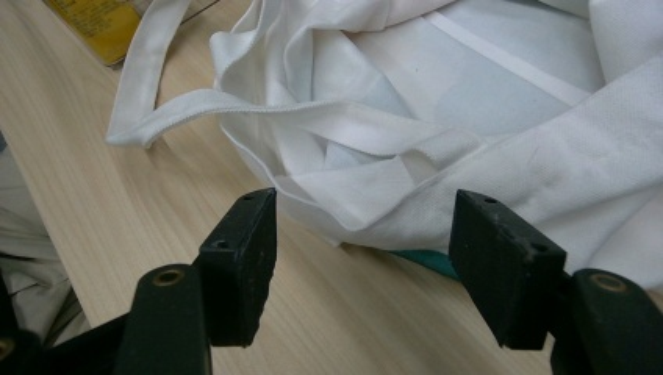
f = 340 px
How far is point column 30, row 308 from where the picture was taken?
0.270 meters.
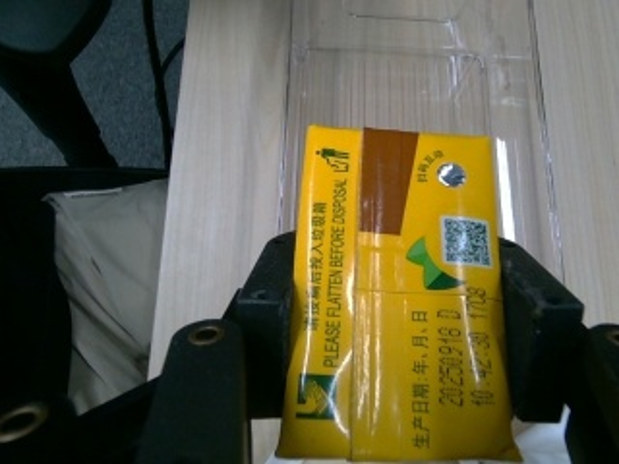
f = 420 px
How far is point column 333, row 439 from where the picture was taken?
0.074 meters.
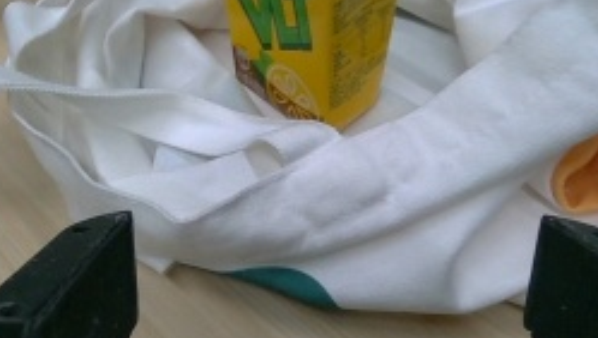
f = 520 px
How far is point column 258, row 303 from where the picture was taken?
0.192 meters.
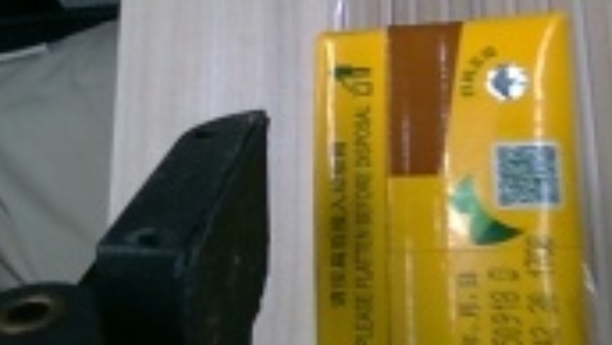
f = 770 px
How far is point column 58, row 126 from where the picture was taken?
0.350 meters.
